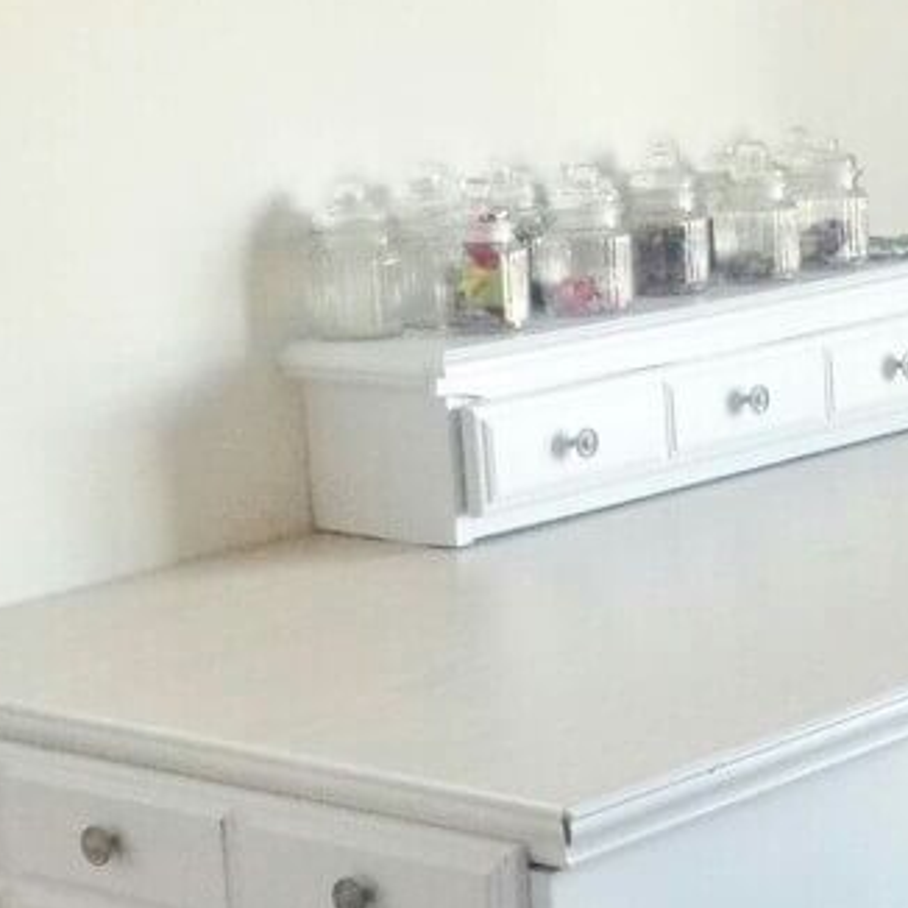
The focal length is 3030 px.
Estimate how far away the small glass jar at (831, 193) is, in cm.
279.7
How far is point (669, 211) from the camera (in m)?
2.61
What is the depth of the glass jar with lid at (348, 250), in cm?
244.5
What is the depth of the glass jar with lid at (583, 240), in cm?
252.1
